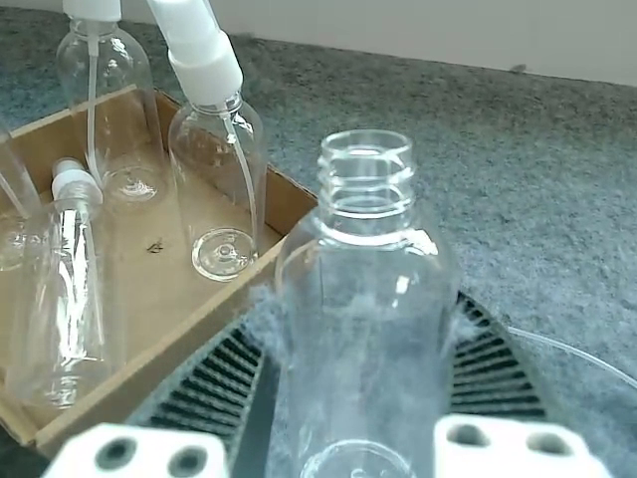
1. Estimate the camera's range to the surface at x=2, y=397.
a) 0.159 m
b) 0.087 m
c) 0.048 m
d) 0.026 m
a) 0.159 m
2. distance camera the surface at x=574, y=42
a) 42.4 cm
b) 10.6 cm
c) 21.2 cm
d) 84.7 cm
a) 42.4 cm
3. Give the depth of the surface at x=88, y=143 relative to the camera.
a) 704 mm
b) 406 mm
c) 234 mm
c) 234 mm
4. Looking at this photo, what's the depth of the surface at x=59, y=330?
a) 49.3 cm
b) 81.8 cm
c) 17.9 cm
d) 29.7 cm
c) 17.9 cm
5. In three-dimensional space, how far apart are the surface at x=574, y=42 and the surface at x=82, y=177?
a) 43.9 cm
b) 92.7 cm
a) 43.9 cm
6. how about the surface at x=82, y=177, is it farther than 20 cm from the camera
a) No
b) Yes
b) Yes
